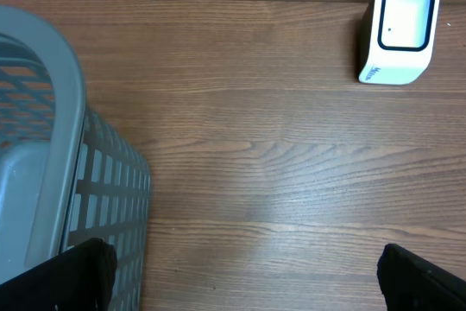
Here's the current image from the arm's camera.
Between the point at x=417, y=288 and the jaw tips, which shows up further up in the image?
In the image, the jaw tips appear further up.
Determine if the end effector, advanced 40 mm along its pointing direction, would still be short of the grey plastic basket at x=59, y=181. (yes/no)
yes
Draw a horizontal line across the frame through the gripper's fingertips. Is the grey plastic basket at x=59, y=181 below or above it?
The grey plastic basket at x=59, y=181 appears above the gripper's fingertips in the frame.
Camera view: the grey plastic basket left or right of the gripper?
Left, I think.
